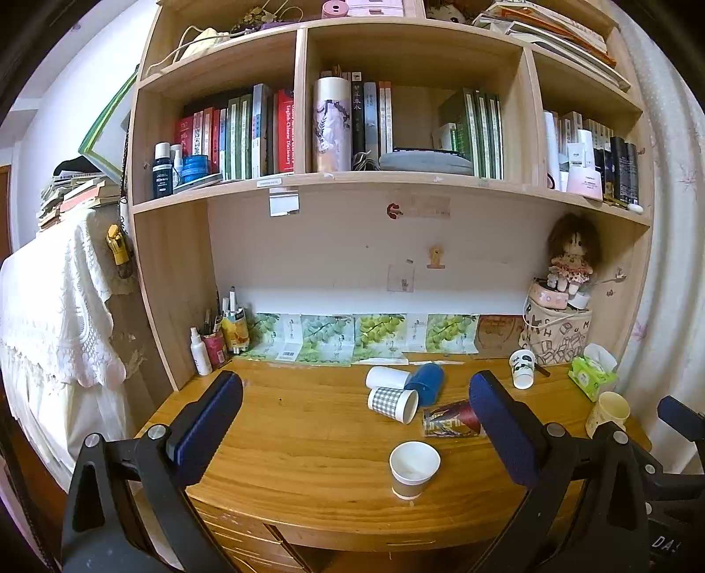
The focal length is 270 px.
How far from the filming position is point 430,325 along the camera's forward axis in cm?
75.9

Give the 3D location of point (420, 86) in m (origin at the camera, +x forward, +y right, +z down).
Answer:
(0.528, 0.173, -0.533)

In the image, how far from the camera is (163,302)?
20.75 inches

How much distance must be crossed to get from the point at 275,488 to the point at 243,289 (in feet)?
1.885

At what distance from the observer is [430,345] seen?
30.52 inches

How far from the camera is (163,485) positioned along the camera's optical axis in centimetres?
4.3

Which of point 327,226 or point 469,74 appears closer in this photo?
point 469,74

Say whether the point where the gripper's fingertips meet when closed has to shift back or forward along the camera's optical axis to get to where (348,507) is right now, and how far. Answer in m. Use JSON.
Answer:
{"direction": "forward", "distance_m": 0.189}

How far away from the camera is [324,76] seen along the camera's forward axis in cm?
39.9

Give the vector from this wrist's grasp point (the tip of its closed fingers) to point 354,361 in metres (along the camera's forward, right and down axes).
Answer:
(0.589, 0.006, 0.146)

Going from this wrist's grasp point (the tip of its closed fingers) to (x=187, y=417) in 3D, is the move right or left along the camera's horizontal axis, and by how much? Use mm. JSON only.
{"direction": "left", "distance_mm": 57}

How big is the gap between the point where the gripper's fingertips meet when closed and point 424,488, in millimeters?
356

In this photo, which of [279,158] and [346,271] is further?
[346,271]

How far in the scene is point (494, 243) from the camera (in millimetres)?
665

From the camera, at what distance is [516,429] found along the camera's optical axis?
0.069 meters

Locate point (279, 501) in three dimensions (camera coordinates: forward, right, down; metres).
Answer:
(0.324, -0.116, 0.326)

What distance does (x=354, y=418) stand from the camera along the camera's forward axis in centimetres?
51.8

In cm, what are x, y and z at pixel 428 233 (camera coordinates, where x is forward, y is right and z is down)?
(67.6, 19.7, -15.8)

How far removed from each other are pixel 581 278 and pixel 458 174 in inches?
19.64

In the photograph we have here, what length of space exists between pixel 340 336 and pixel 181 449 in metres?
0.736

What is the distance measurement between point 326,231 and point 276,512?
2.088ft

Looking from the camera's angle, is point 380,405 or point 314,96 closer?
point 314,96

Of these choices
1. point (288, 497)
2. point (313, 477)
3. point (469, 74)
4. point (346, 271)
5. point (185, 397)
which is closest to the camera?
point (288, 497)

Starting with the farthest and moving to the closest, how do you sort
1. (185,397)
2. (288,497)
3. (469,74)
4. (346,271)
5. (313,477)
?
(346,271), (185,397), (469,74), (313,477), (288,497)

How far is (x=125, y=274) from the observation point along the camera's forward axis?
1.442 feet

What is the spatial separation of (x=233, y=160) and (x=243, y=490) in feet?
2.086

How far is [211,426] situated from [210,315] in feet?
2.347
